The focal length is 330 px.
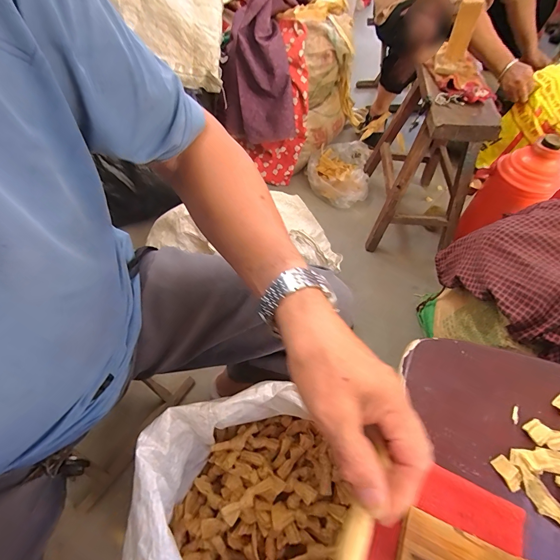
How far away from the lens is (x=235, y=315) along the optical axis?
0.422 meters

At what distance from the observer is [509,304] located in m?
0.538

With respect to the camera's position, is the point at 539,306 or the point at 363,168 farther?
the point at 363,168

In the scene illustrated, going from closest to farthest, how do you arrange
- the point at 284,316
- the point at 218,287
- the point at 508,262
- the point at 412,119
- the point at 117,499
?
the point at 284,316, the point at 218,287, the point at 508,262, the point at 117,499, the point at 412,119

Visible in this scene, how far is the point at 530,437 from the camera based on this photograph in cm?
33.5

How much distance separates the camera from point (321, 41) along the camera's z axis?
0.996 meters

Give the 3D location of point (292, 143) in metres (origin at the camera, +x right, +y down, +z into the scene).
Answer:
(0.045, -0.488, 1.166)

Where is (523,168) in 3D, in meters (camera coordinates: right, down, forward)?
(0.591, -0.270, 0.793)

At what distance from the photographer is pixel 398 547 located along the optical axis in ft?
0.899

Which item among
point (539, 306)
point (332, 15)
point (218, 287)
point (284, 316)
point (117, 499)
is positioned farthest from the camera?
point (332, 15)

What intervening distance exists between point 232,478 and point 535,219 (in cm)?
69.9

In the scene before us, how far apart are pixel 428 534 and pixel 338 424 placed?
0.170m

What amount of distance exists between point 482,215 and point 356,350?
0.954 m

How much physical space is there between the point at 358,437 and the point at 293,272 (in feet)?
0.392

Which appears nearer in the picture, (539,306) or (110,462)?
(539,306)

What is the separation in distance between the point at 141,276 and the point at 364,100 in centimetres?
169.0

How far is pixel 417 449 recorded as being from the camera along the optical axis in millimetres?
203

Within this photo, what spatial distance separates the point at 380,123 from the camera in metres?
1.341

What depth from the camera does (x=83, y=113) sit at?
0.225 metres

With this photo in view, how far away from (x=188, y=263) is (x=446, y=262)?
0.588 meters

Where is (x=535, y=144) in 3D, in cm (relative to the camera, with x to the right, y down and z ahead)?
(61.2, -32.4, 78.0)

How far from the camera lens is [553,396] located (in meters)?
0.362

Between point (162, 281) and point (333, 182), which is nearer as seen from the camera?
point (162, 281)
